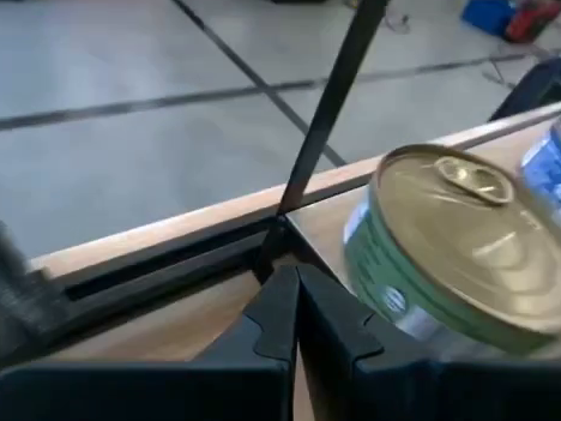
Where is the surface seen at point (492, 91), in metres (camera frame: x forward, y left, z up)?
(2.798, -1.489, 0.837)

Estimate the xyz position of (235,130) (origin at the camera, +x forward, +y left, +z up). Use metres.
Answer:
(1.743, 0.204, 0.360)

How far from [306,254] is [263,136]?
162.9cm

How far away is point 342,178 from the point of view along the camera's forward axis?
9.19 inches

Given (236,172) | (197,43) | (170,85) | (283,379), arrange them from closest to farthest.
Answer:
(283,379) → (236,172) → (170,85) → (197,43)

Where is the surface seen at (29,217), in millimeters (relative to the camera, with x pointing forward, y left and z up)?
(1138, 763, -22)

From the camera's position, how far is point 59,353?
14.0 centimetres

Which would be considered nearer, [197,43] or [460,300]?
[460,300]

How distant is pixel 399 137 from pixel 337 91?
2.01 metres

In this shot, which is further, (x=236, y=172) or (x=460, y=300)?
(x=236, y=172)

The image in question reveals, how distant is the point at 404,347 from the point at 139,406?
43 millimetres

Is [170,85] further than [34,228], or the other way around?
[170,85]

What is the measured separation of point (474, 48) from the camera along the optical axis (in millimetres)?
3411

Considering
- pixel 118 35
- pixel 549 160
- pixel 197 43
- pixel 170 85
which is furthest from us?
pixel 197 43

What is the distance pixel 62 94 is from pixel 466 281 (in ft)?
6.02

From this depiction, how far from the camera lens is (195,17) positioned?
249.2 cm

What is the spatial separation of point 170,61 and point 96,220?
1143mm

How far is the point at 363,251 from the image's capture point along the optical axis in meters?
0.14

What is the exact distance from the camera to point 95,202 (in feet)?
4.09

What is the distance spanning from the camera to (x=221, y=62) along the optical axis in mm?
2141

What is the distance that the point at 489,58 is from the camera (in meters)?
3.33

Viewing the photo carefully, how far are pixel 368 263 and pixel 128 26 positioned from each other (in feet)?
8.02

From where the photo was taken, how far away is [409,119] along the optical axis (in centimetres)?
218.8
